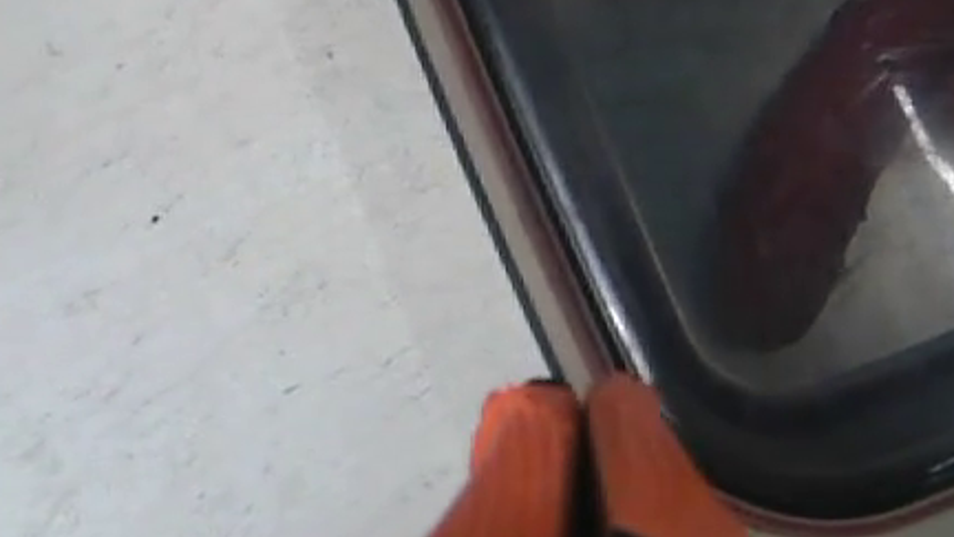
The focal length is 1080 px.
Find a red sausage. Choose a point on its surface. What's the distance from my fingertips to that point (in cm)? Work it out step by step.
Where the fingertips would meet: at (583, 463), depth ≈ 12.0 cm
Red sausage: at (824, 135), depth ≈ 22.5 cm
Ahead = object depth - fingertip depth = 22.5 - 12.0 = 10.5 cm
Right of the fingertips ≈ 5.1 cm
Down from the fingertips ≈ -4.0 cm
Total distance = √(ahead² + right² + down²) = √(10.5² + 5.1² + (-4.0)²) = 12.3 cm
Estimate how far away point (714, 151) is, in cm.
23.8
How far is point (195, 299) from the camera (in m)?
0.242
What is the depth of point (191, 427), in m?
0.237
